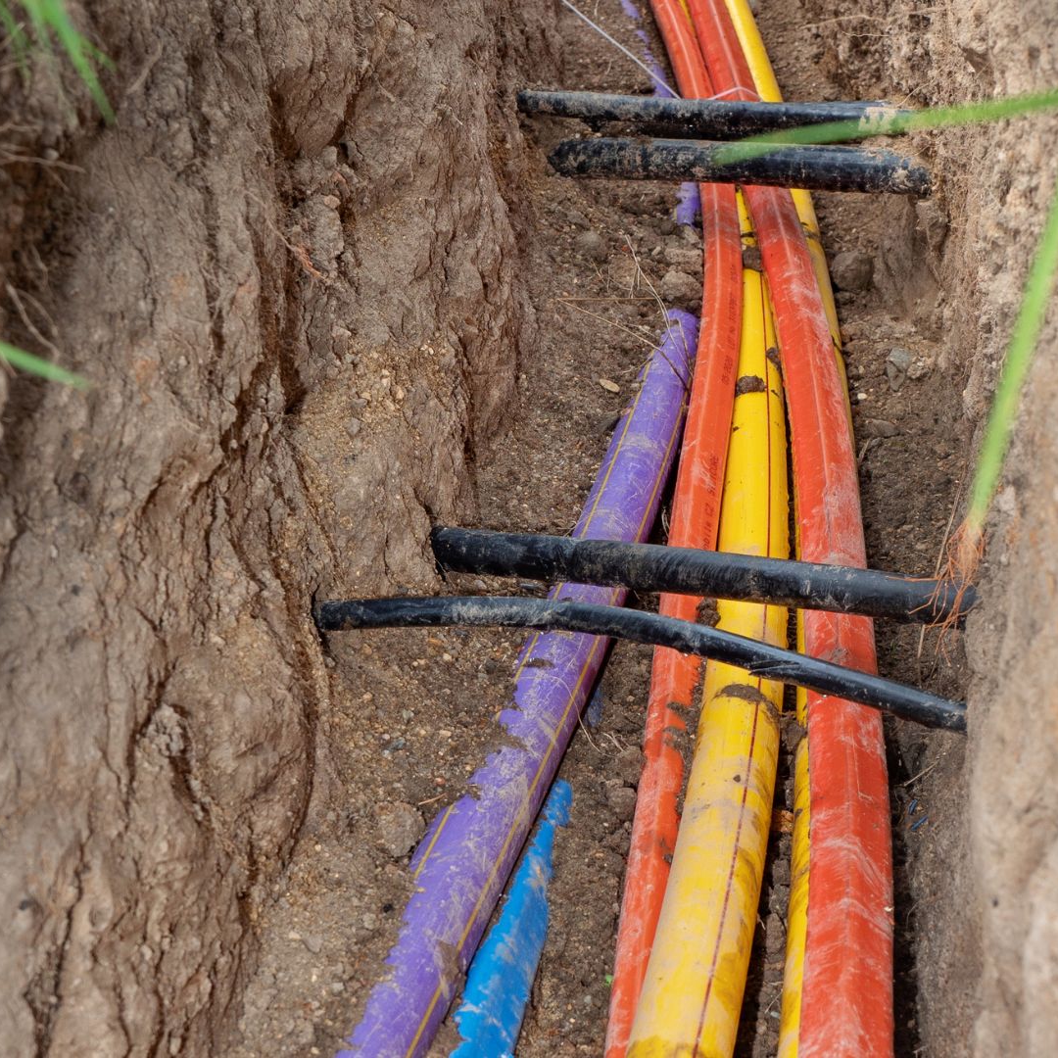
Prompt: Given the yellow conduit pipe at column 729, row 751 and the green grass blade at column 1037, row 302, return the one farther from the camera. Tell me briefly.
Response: The yellow conduit pipe.

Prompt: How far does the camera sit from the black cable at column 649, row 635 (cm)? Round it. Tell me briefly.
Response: Estimated at 91 cm.

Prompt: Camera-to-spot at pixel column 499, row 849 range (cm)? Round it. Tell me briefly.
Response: The depth is 90 cm.

